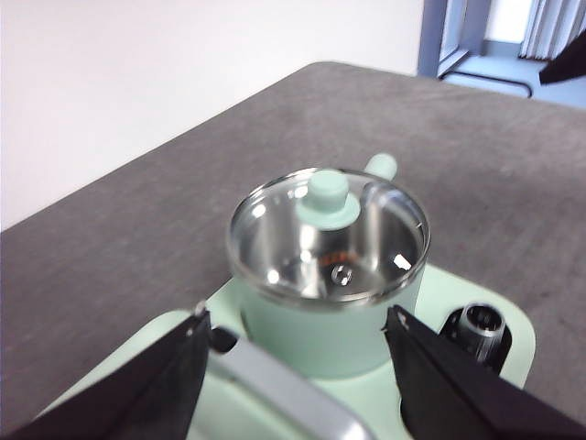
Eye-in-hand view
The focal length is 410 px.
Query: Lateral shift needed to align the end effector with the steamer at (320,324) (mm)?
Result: Right by 13 millimetres
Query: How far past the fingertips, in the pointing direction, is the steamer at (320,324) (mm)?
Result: 135 millimetres
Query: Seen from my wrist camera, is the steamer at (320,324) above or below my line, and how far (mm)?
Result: Down by 95 millimetres
